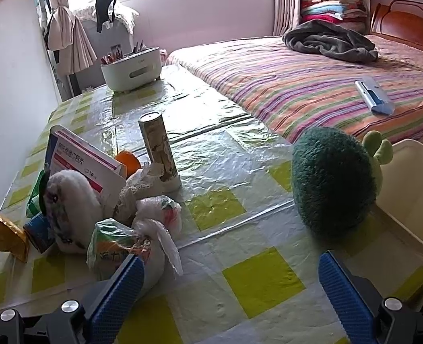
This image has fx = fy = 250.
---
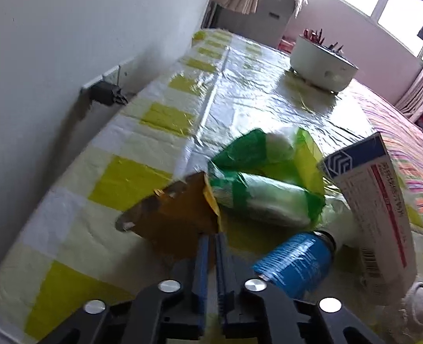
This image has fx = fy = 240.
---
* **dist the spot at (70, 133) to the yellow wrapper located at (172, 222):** 19 inches
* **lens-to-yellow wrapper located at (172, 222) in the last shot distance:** 5 inches
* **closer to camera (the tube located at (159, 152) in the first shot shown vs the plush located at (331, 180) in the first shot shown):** the plush
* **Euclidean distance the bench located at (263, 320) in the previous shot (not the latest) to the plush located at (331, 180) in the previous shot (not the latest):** 5 inches
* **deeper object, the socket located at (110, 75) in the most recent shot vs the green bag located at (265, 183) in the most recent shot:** the socket
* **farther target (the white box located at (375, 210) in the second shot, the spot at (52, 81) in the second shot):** the spot at (52, 81) in the second shot
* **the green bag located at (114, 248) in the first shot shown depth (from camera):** 7 inches
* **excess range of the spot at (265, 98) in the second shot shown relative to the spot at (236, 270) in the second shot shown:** 13 inches
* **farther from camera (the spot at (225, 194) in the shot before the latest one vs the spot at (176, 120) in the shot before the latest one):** the spot at (176, 120) in the shot before the latest one
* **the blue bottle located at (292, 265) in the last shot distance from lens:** 5 inches
